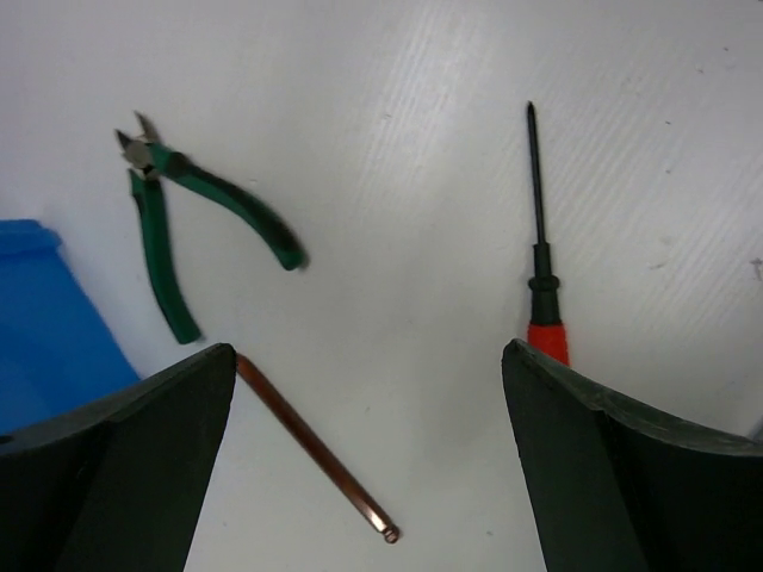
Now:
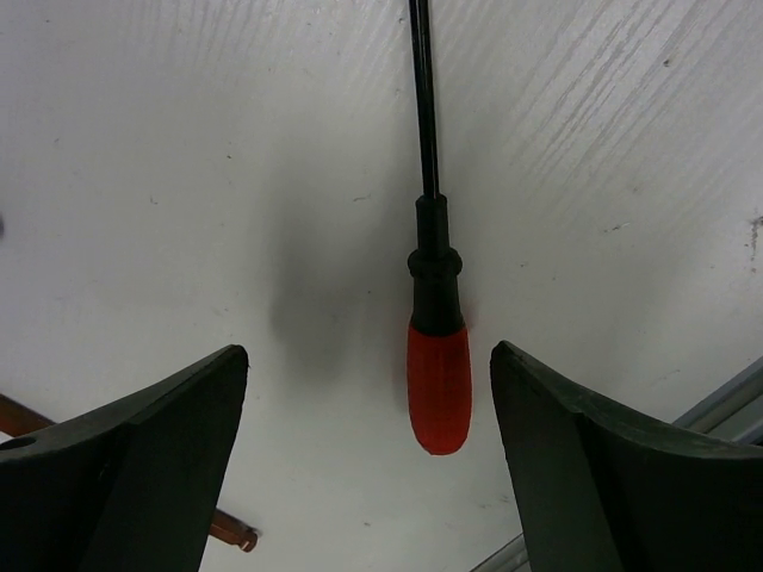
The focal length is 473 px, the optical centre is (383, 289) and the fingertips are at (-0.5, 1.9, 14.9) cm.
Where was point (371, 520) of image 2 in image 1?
[491, 528]
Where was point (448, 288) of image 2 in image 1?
[551, 297]
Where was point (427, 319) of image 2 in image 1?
[539, 315]
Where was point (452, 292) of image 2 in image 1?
[553, 300]
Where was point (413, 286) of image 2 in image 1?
[531, 296]
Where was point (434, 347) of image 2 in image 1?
[543, 333]
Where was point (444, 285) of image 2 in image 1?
[548, 295]
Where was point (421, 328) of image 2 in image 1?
[535, 321]
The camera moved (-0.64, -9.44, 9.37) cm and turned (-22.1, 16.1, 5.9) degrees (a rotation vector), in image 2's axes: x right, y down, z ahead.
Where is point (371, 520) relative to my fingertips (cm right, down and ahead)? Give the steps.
In image 1: (491, 528)
Lens distortion: small
Without the rotation = (491, 528) rotated by (22.1, -16.1, -5.9) degrees = (363, 320)
Shift in y = 320 - 520 = -200 px
Pixels from centre = 320 - 289 = 31 px
Depth = (focal length * move down - pixels from centre * move ahead) / shift = (473 * (-9.44) - 31 * 9.37) / (-200) = (-4465.12 - 290.47) / (-200) = -4755.59 / (-200) = 23.8 cm
Right of the camera = (x - centre x) * depth / focal length = (371 - 383) * 23.8 / 473 = -0.6 cm
Down from the camera = (y - centre y) * depth / focal length = (520 - 289) * 23.8 / 473 = 11.6 cm
From the fingertips = (right, down, depth) - fingertips = (-0.6, 11.6, 23.8) - (-0.5, 1.9, 14.9) = (-0.1, 9.7, 8.9) cm
Is that point where the fingertips would close? no
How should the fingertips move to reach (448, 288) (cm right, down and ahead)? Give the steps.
In image 1: (551, 297)
Lens distortion: small
Without the rotation = (551, 297) rotated by (22.1, -16.1, -5.9) degrees = (407, 99)
Shift in y = 99 - 288 = -189 px
Pixels from centre = 99 - 289 = -190 px
Depth = (focal length * move down - pixels from centre * move ahead) / shift = (473 * (-9.44) - (-190) * 9.37) / (-189) = (-4465.12 - (-1780.3)) / (-189) = -2684.82 / (-189) = 14.2 cm
Right of the camera = (x - centre x) * depth / focal length = (448 - 383) * 14.2 / 473 = 2.0 cm
Down from the camera = (y - centre y) * depth / focal length = (288 - 289) * 14.2 / 473 = 0.0 cm
From the fingertips = (right, down, depth) - fingertips = (2.0, 0.0, 14.2) - (-0.5, 1.9, 14.9) = (2.5, -1.9, -0.7) cm
Is that point where the fingertips would close? maybe
